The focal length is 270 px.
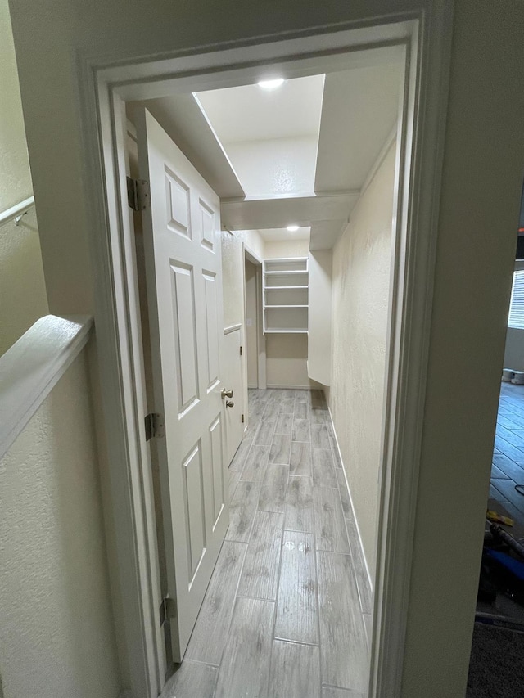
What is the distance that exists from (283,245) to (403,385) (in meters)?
4.23

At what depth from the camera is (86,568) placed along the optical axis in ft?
2.82

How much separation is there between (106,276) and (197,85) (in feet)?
2.01

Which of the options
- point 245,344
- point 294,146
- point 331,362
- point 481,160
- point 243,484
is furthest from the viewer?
point 331,362

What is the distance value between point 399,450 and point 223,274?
191 centimetres

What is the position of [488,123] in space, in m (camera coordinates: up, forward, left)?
(0.50, 0.60, -0.51)

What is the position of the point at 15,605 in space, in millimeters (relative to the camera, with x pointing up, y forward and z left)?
(-607, 632, 582)

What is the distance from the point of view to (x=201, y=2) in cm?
64

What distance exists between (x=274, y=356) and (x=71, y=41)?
4278mm

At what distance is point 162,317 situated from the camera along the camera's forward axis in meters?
0.96

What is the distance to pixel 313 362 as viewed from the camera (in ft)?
12.1

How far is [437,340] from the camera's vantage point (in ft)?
2.23

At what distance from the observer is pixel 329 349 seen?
3682mm

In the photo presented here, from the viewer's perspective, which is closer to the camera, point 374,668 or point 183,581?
point 374,668

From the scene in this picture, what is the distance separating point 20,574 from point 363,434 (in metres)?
1.55

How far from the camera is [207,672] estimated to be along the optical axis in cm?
109

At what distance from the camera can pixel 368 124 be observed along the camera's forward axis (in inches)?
39.3

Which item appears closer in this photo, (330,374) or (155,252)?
(155,252)

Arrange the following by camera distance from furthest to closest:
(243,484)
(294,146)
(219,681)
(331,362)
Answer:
(331,362) > (243,484) > (294,146) > (219,681)

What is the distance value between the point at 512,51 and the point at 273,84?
146cm

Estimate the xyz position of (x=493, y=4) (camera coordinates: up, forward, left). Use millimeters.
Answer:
(723, 561, -485)

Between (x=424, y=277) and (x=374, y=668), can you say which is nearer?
(x=424, y=277)

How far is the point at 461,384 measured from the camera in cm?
69
